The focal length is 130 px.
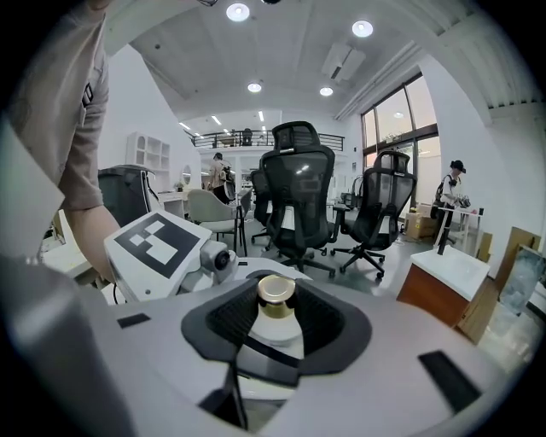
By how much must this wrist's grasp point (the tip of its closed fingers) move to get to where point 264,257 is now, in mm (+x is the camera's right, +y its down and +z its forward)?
(-118, 396, 1330)

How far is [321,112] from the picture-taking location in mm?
4732

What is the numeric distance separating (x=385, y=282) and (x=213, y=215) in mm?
1646

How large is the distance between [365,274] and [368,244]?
1.164 ft

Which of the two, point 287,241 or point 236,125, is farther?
point 236,125

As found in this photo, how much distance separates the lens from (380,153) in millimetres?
755

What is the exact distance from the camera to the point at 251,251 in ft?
5.153

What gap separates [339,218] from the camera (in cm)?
94.7

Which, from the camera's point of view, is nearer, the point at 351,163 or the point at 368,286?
the point at 368,286

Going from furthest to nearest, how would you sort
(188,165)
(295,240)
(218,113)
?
(218,113), (188,165), (295,240)

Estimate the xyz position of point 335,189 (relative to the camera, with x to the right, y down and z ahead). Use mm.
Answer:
(2712, -1308, 5524)

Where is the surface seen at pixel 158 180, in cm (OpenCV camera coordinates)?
(-239.9, -76.2, 206.1)

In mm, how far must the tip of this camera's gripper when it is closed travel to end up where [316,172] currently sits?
710

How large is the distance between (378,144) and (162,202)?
20.433ft

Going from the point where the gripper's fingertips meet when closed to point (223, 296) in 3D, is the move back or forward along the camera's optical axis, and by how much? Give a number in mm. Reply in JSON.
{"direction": "back", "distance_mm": 36}

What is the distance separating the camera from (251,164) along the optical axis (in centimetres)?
560.3

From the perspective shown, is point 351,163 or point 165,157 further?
point 351,163

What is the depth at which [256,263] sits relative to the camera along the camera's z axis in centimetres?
14.1

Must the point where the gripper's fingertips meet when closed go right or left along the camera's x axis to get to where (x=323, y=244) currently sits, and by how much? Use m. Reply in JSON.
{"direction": "right", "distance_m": 0.329}

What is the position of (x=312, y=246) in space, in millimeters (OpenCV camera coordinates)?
(240, 185, 820)

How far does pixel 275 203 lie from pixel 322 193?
0.353m

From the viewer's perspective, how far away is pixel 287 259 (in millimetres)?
1387

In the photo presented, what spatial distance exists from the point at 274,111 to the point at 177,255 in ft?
22.098

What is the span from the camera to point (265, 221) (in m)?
1.564

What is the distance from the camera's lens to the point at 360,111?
3.869m

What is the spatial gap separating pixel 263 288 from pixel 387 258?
190.9cm

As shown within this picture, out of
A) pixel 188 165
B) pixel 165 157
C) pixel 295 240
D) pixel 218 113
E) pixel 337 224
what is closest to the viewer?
pixel 295 240
